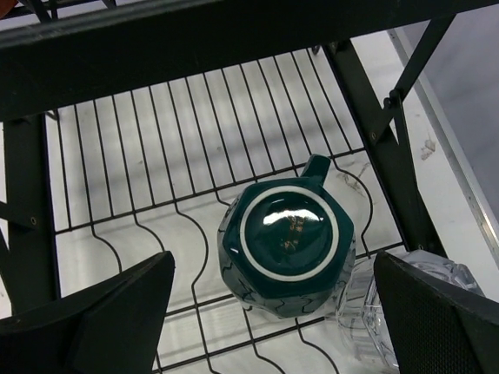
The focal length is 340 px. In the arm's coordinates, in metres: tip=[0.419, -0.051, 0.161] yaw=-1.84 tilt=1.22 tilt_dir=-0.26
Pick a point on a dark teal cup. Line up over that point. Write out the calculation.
Dark teal cup: at (286, 236)
Spot straight below the gripper: (271, 258)
Gap right in the image ≈ 0.008 m
Gap up in the image ≈ 0.010 m
Image right, in the arm's axes = (cos(yaw), sin(yaw)) = (cos(-1.84), sin(-1.84)) = (-0.266, -0.964)
Image up, in the arm's axes = (-sin(yaw), cos(yaw)) = (0.964, -0.266)
Move = gap right × image right + gap up × image up = 0.008 × (-0.266, -0.964) + 0.010 × (0.964, -0.266) = (0.008, -0.010) m
Goal = tip + move = (0.419, -0.051) + (0.008, -0.010) = (0.427, -0.061) m
Length of the move = √(0.008² + (-0.010)²) = 0.013 m
Lined up to begin with (within 0.02 m)? 0.013 < 0.02, so yes
